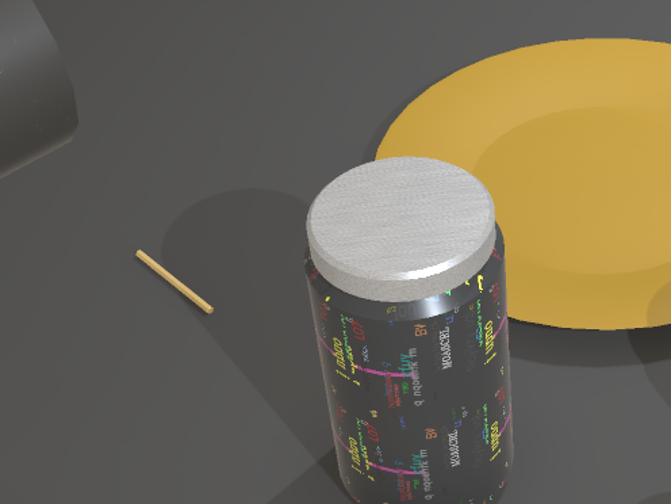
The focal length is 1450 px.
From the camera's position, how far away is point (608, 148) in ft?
2.684

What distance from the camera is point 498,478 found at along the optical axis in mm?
636

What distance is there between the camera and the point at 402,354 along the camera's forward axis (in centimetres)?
56.2

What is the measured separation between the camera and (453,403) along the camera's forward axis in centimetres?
58.5

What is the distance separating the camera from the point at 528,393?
2.269ft

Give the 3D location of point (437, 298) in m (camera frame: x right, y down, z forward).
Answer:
(0.039, 0.018, 0.551)

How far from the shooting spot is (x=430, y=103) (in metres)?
0.849

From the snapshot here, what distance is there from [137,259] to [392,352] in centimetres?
27.1

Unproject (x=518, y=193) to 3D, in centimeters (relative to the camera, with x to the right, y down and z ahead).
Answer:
(10.1, -3.2, 79.7)

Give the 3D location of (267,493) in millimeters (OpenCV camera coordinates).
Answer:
(-31, 111, 664)

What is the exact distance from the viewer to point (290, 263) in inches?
30.75

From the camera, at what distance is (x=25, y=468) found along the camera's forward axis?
693 millimetres

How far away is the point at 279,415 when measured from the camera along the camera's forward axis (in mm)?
700
